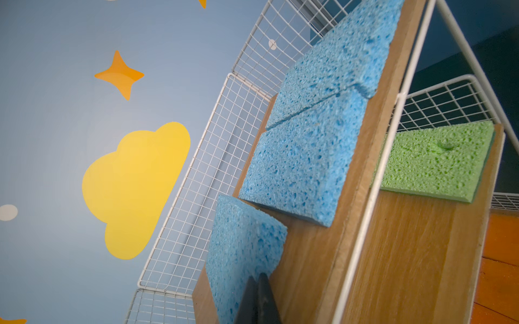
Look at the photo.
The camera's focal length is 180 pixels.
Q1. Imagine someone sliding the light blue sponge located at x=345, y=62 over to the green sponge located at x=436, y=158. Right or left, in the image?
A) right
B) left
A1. A) right

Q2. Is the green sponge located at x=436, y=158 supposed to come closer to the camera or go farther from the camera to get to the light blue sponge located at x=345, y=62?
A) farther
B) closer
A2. B) closer

